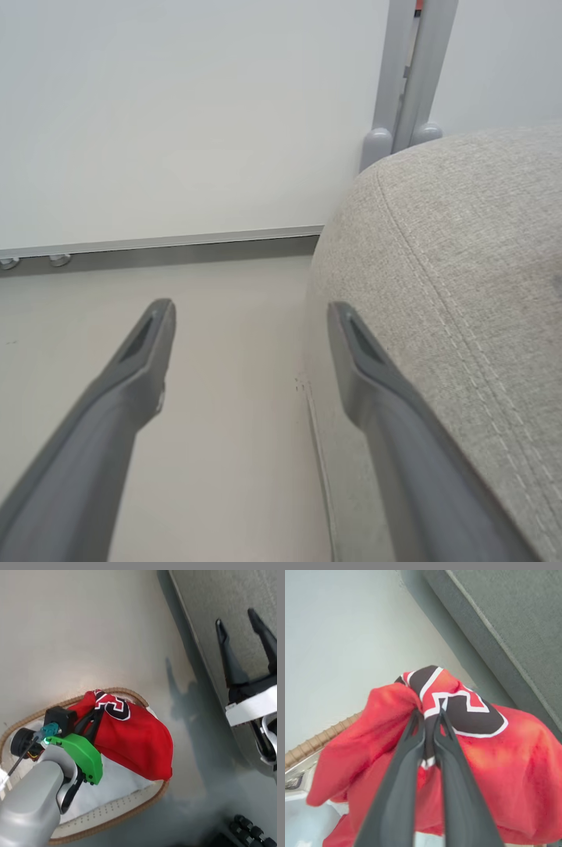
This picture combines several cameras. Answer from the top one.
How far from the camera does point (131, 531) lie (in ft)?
1.28

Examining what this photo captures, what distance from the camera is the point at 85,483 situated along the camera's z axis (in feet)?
0.19

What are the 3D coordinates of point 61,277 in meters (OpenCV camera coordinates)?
(-0.409, -0.007, 0.672)

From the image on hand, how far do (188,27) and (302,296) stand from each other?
0.41 meters

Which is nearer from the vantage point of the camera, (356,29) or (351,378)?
(351,378)

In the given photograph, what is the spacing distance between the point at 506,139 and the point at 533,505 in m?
0.23

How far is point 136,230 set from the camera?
0.61 meters

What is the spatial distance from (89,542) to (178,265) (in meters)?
0.66

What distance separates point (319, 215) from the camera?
63.3 cm

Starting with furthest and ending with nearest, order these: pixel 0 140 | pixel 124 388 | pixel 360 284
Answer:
pixel 0 140
pixel 360 284
pixel 124 388

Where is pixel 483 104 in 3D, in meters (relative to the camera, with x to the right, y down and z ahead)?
(0.270, -0.238, 0.540)

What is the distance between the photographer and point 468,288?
0.19 meters

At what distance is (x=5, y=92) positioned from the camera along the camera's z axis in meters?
0.44

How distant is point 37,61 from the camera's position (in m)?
0.42

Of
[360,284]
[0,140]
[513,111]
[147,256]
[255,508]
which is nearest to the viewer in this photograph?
[360,284]

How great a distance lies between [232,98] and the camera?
490mm

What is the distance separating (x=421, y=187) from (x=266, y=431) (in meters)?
0.35

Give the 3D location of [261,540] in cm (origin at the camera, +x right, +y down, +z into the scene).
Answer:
(-2.0, 26.8, 39.1)

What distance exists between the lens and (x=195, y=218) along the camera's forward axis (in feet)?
2.00

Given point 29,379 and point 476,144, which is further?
point 29,379

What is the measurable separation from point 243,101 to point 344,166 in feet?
0.58

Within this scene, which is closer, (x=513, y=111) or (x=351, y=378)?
(x=351, y=378)

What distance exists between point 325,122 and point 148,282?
1.282ft
